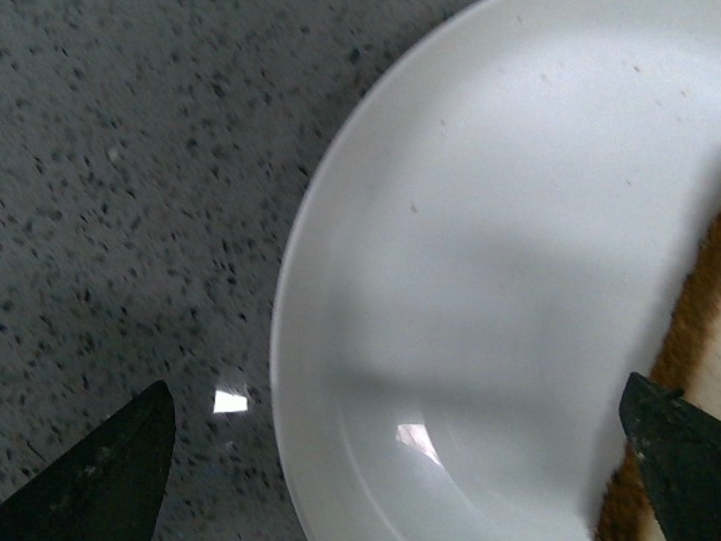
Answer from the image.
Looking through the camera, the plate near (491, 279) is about 13.8cm away.
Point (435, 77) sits 12.6cm from the camera.
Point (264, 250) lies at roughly 13.1cm from the camera.
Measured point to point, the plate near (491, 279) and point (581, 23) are 6.7cm apart.
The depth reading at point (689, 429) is 8.4cm.
